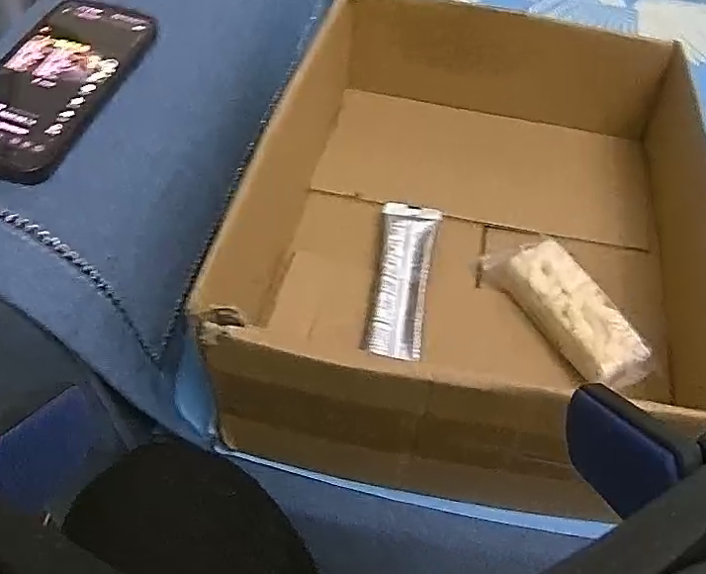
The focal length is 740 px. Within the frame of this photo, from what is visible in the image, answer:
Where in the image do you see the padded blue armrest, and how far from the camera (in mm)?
(152, 45), 453 mm

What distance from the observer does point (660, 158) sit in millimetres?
539

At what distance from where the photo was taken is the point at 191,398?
17.35 inches

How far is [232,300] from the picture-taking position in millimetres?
401

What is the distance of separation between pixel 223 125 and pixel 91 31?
111 mm

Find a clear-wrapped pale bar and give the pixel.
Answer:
(573,307)

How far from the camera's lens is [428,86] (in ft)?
2.001

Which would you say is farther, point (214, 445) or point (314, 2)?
point (314, 2)

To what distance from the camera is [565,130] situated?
60.3 centimetres

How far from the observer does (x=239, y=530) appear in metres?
0.398

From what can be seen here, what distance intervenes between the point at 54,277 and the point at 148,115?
0.421ft

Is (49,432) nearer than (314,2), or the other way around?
(49,432)

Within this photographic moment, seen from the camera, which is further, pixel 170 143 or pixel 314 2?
pixel 314 2

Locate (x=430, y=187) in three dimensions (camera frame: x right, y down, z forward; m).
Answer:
(0.059, -0.075, 0.555)

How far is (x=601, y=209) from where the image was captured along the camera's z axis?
543 mm

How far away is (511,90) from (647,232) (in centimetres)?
16.7

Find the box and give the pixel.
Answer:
[449, 421]

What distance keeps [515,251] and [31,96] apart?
13.34 inches

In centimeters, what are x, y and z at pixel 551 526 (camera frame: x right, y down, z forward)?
(11.8, 14.5, 41.5)

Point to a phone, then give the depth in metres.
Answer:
(50,91), 0.393 metres

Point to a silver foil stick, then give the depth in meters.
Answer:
[404, 282], 0.481 meters

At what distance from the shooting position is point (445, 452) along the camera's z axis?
0.386 meters
